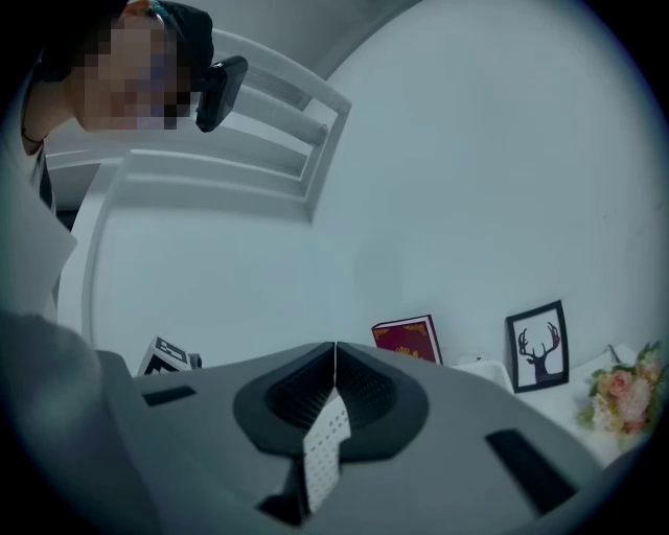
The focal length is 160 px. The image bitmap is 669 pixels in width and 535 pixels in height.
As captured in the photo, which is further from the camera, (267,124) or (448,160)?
(267,124)

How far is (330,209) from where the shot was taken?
27.57 inches

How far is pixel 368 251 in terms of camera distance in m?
0.56

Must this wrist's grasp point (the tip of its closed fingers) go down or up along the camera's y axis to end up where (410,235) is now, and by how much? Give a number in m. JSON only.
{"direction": "up", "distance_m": 0.137}

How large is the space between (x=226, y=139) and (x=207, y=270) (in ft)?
2.08

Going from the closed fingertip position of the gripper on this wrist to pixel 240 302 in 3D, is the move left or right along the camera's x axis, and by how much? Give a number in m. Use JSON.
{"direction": "left", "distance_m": 0.300}

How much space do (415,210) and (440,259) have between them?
0.16 m

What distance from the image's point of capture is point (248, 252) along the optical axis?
0.55 metres

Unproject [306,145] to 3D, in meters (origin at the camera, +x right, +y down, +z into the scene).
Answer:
(-0.152, -0.661, 0.765)

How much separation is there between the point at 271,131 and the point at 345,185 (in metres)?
0.49

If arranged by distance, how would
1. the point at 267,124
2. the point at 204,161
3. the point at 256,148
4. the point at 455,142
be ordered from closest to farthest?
the point at 455,142 < the point at 204,161 < the point at 267,124 < the point at 256,148

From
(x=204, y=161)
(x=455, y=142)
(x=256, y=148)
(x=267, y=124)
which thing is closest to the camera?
(x=455, y=142)

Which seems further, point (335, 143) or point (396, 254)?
point (335, 143)

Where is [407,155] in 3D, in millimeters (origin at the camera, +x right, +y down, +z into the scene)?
(239, -353, 431)

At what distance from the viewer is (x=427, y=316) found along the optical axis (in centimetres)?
35.9

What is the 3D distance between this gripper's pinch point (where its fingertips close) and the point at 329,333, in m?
0.60

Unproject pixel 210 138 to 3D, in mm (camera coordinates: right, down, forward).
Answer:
(-572, -580, 506)

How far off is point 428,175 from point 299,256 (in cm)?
57.7

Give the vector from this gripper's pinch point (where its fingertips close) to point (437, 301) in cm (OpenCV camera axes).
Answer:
(30.1, 5.6, 29.0)

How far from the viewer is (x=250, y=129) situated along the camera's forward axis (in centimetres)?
57.0

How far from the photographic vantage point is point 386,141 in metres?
0.48

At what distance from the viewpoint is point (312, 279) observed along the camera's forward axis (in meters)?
0.70

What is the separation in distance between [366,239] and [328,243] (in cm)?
20.5

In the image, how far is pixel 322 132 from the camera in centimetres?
68.5

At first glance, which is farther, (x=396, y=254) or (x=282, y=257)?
(x=282, y=257)

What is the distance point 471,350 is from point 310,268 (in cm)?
66.1

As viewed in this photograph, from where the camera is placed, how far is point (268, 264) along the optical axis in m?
0.59
